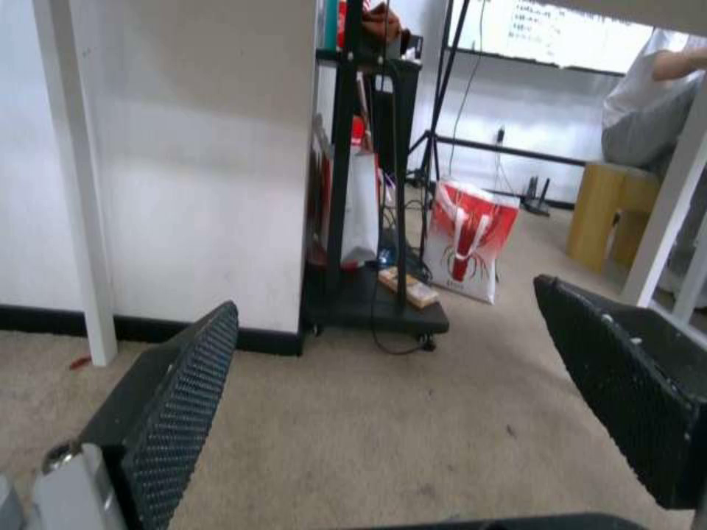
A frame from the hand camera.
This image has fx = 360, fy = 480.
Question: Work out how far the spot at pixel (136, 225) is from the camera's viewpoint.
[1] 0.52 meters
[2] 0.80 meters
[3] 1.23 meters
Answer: 2

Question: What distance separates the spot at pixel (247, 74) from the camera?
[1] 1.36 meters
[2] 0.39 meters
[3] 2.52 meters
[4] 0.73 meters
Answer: 4

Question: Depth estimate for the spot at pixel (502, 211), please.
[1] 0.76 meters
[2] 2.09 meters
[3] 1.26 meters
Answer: 3

